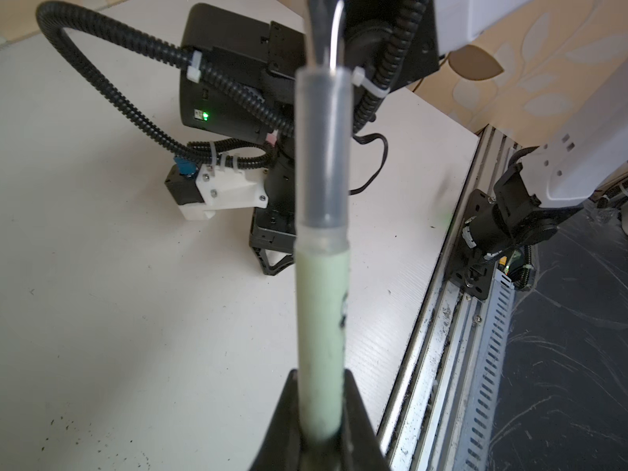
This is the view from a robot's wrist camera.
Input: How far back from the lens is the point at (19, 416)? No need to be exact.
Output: ~24 centimetres
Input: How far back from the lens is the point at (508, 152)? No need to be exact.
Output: ~57 centimetres
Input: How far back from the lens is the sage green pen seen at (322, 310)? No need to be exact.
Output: ~6 centimetres
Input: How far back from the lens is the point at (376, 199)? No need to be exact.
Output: ~43 centimetres
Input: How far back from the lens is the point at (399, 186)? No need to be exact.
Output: ~46 centimetres
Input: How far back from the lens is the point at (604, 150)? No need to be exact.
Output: ~24 centimetres
